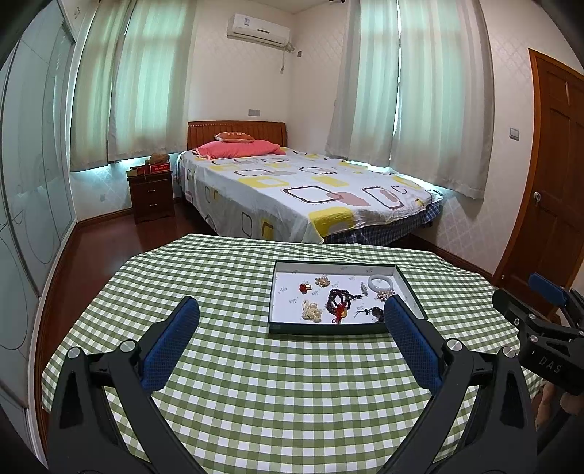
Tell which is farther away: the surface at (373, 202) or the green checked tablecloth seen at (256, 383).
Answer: the surface at (373, 202)
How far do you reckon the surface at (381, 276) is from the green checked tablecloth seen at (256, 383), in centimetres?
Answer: 41.4 cm
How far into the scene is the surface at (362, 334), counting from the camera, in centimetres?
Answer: 39.3 cm
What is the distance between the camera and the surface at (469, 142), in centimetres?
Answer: 117.4 cm
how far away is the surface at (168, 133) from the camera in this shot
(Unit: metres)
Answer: 1.937 m
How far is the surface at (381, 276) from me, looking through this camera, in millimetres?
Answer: 559 mm
